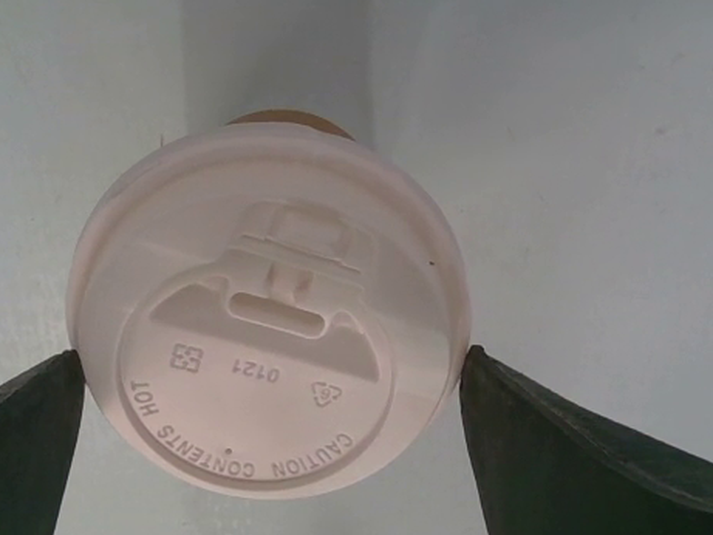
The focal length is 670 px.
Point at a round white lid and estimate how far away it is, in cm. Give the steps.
Pixel: (268, 306)
Edge pixels: (87, 378), (454, 241)
Size in the image = √((454 − 87)² + (378 − 241)²) = 392 px
True size ≈ 8.4 cm
Depth = focal length × true size / size in the image = 670 × 8.4 / 392 = 14.4 cm
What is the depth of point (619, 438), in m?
0.096
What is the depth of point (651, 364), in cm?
25.3
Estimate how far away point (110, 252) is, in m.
0.134
